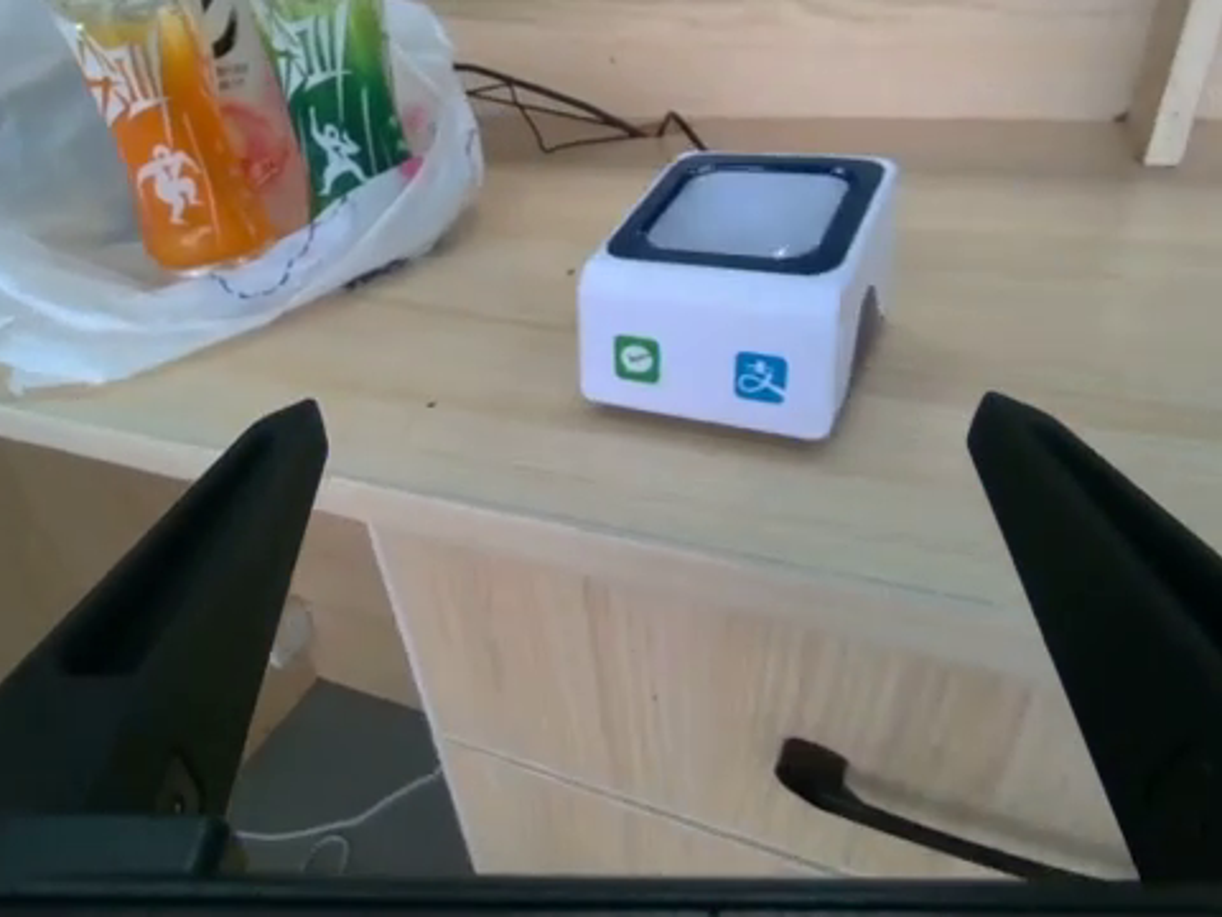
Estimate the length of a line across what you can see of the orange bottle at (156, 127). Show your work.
True size ~ 5.4 cm
Opposite edges: (117, 142), (218, 105)
Size in the image = sqrt((218 - 117)**2 + (142 - 105)**2) = 108 px
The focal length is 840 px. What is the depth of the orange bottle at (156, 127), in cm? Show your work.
Depth = focal length * true size / size in the image = 840 * 5.4 / 108 = 42.0 cm
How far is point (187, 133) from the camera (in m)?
0.44
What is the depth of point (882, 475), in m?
0.29
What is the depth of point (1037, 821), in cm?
28.2
